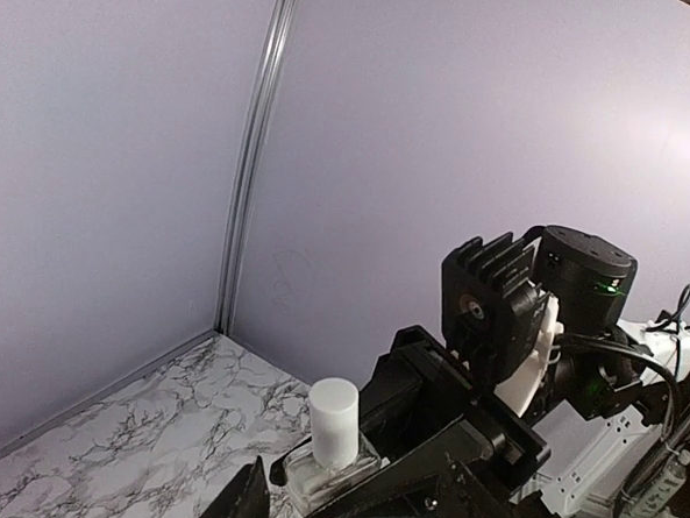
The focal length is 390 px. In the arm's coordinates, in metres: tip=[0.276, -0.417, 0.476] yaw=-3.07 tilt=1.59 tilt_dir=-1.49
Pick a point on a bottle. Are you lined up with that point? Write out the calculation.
Bottle: at (334, 456)
Going straight down, the gripper lands: below the picture
Gap right in the picture ≈ -0.001 m
Gap up in the picture ≈ 0.027 m
Picture right, in the arm's axes = (cos(yaw), sin(yaw)) = (cos(-3.07), sin(-3.07)) = (-0.997, -0.072)
Picture up, in the arm's axes = (-sin(yaw), cos(yaw)) = (0.072, -0.997)
Move = gap right × picture right + gap up × picture up = -0.001 × (-0.997, -0.072) + 0.027 × (0.072, -0.997) = (0.003, -0.027) m
Target = tip + move = (0.276, -0.417) + (0.003, -0.027) = (0.279, -0.444) m
Length of the move = √(0.003² + (-0.027)²) = 0.027 m
Lined up (within 0.02 m)? 0.027 ≥ 0.02, so no
